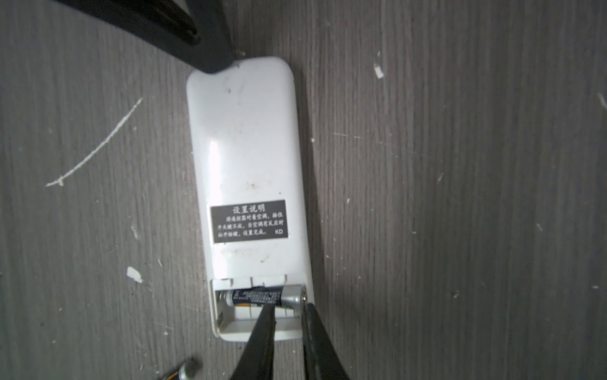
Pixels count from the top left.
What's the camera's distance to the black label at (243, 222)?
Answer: Close to 10.3 centimeters.
